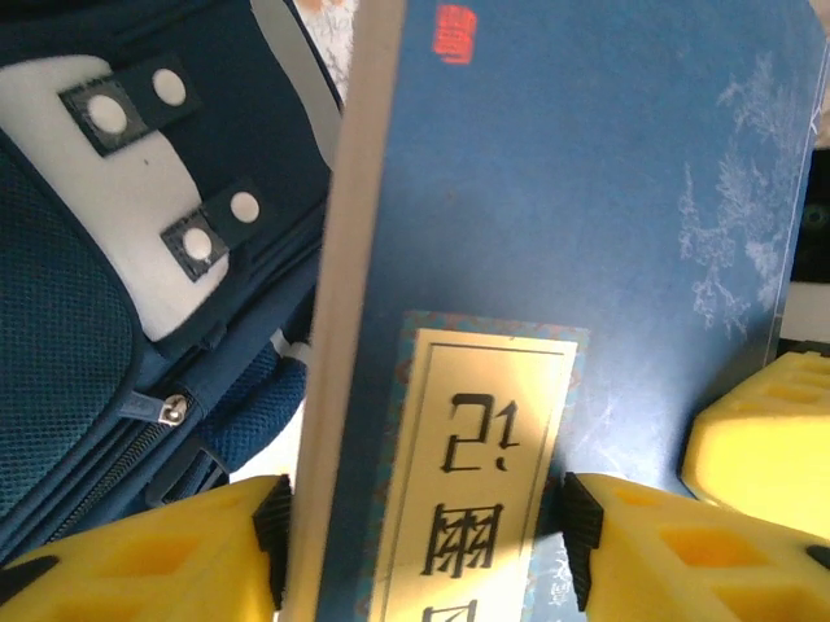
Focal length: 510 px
Q1. Imagine someone sliding the smooth cream label over to the big navy-blue backpack at (78, 376). Right or left, in the image? Return JSON.
A1. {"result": "left"}

Q2. To get the big navy-blue backpack at (78, 376) onto the dark blue rectangular book, is the required image direction down or up? Return JSON.
A2. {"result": "up"}

Q3. If the gripper picked up the dark blue rectangular book, would it bring it closer to the camera or farther from the camera to place it at the big navy-blue backpack at (78, 376)? Return JSON.
A3. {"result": "farther"}

Q4. Relative to the dark blue rectangular book, is the gripper on the right or the left in this photo? Return JSON.
A4. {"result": "left"}

Q5. Which direction on screen, down or up, brings the smooth cream label to the dark blue rectangular book? Return JSON.
A5. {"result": "up"}

Q6. Which way does the smooth cream label need to move relative to the camera to reach the big navy-blue backpack at (78, 376), farther or closer? Return JSON.
A6. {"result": "farther"}

